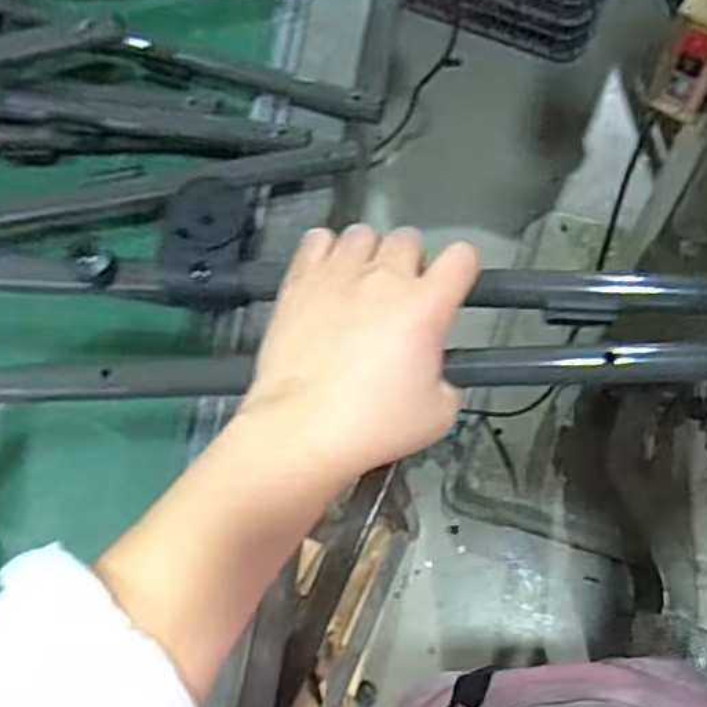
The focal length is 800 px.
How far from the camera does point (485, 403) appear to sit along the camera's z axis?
132.3 centimetres

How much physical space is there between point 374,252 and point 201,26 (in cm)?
36.5

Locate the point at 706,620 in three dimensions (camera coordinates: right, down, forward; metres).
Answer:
(0.579, 0.439, 1.221)

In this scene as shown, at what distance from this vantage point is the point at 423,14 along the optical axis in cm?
154.3

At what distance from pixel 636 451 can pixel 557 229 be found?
424mm

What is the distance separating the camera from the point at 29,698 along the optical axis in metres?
0.28

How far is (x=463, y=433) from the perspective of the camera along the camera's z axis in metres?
1.32

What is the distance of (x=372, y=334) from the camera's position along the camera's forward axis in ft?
1.14

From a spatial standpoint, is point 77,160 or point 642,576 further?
point 642,576

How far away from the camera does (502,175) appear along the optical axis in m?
1.59

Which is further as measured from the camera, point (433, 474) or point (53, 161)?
point (433, 474)

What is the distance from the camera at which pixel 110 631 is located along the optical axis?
29.1 centimetres

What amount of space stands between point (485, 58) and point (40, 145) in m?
1.12

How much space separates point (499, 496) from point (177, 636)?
1.02 metres

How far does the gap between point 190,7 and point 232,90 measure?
0.263 ft

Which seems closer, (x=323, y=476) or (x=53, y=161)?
(x=323, y=476)

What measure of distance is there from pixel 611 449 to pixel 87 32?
92.4cm

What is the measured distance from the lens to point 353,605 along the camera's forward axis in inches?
49.21

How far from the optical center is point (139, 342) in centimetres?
58.2

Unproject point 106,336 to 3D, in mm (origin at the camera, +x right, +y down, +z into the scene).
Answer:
(-169, -8, 593)

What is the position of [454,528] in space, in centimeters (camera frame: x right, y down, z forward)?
(17.1, 29.8, 133.0)

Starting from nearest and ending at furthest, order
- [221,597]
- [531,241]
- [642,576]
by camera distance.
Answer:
[221,597] → [642,576] → [531,241]

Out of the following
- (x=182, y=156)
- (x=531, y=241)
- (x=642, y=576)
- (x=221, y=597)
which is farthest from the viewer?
(x=531, y=241)
